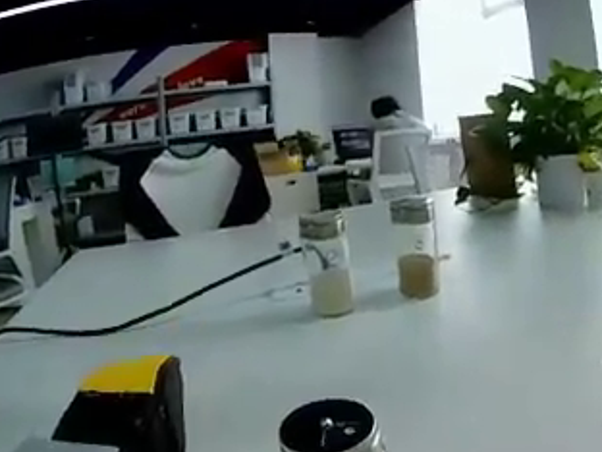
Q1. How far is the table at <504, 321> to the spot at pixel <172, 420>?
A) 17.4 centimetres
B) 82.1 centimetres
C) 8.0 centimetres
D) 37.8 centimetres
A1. D) 37.8 centimetres

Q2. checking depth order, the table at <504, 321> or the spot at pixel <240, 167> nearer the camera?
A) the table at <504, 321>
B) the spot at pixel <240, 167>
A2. A) the table at <504, 321>

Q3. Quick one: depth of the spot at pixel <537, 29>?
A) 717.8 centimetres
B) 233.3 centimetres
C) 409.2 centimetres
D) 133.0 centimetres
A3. B) 233.3 centimetres

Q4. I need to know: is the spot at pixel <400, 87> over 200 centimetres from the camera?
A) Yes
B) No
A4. A) Yes

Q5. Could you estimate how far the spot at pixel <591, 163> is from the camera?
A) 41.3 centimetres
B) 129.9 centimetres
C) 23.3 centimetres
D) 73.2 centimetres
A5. D) 73.2 centimetres

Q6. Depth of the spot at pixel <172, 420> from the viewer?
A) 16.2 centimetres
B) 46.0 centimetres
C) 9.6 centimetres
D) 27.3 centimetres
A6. C) 9.6 centimetres

